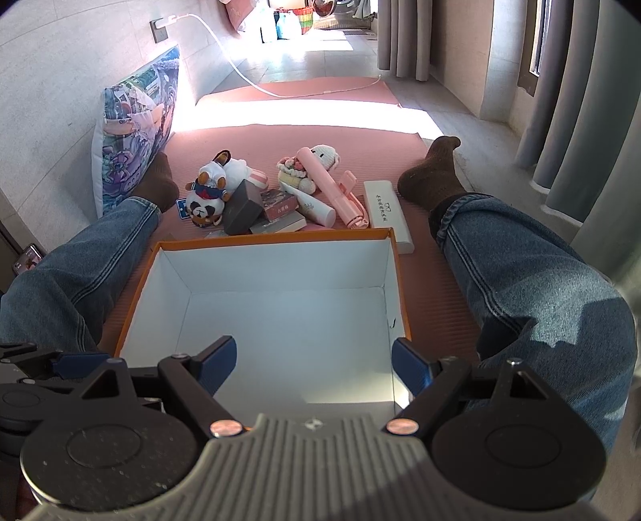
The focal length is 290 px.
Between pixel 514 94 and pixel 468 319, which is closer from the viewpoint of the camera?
pixel 468 319

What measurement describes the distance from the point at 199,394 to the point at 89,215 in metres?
0.648

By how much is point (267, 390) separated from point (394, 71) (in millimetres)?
1219

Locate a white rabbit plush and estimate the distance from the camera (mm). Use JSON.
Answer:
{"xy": [327, 154], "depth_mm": 510}

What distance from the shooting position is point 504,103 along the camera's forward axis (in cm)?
70.0

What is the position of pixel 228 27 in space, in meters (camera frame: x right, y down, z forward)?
(-0.481, -1.328, 1.204)

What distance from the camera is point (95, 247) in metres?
0.365

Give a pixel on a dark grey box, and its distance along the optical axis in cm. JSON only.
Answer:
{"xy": [242, 206], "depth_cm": 44.8}

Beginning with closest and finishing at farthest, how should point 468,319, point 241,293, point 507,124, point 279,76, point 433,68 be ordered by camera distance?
1. point 468,319
2. point 241,293
3. point 507,124
4. point 433,68
5. point 279,76

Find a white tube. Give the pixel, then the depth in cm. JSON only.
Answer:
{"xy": [313, 206], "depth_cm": 47.2}

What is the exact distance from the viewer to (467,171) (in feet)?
1.902

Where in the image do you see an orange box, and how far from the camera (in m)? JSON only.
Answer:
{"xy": [277, 239], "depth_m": 0.340}

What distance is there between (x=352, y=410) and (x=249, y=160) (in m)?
0.574

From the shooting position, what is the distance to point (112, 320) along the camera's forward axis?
1.320 feet

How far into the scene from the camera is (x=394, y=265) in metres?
0.292

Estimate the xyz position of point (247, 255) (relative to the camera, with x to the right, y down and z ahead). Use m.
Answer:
(-0.083, -0.015, 0.362)

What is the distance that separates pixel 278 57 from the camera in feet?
4.776

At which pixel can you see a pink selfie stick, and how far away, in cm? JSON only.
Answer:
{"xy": [337, 188], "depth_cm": 47.5}

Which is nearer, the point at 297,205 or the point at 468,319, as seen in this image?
the point at 468,319

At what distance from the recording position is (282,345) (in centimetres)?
36.7

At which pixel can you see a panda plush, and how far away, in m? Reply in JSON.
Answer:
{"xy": [204, 211], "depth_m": 0.472}

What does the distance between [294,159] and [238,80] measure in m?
1.002

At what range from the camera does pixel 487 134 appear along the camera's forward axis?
694 millimetres
